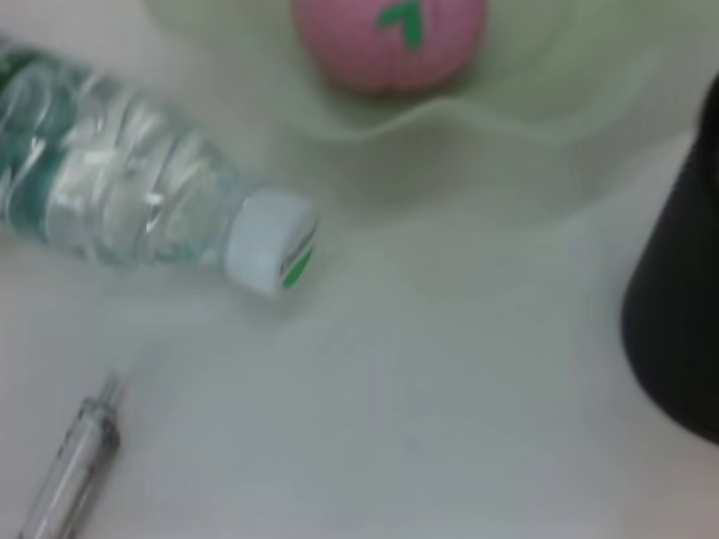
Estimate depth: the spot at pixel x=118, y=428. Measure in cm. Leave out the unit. 30.1
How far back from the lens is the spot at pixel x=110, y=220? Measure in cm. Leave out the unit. 29.4
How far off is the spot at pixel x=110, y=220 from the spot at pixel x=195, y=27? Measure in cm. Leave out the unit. 7.1
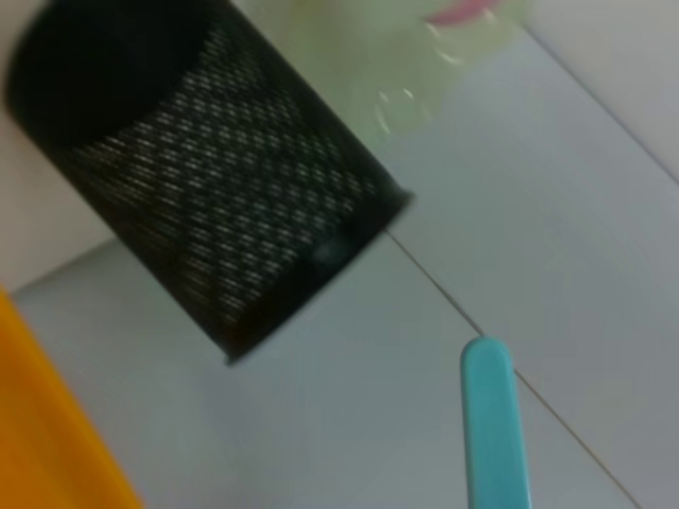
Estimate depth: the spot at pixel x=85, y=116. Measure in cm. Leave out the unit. 18.8
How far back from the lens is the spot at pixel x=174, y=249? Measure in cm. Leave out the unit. 19.2
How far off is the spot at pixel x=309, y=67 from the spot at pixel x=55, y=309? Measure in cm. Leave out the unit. 18.9
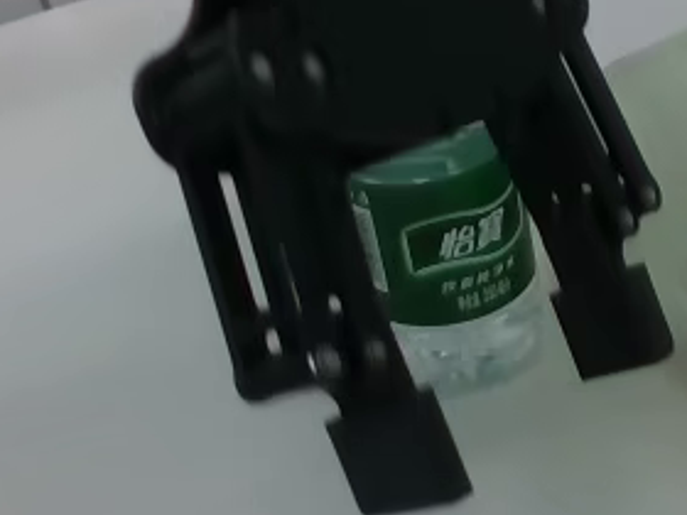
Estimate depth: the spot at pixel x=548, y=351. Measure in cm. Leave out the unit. 49.9
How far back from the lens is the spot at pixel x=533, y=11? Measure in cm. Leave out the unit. 30.7
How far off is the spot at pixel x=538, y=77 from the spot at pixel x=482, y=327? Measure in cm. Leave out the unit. 17.5
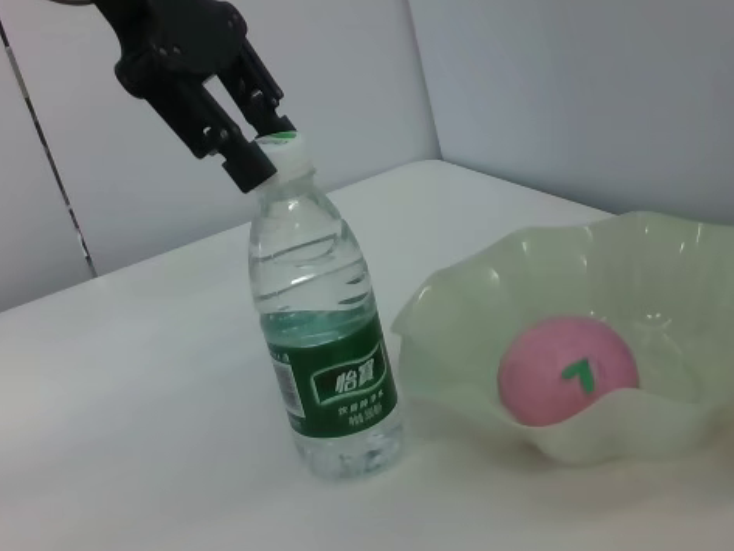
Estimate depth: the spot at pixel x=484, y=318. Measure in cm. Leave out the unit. 55.5
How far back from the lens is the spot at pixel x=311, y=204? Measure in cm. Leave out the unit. 44.8
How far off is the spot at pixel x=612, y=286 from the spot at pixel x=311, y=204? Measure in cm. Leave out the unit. 21.6
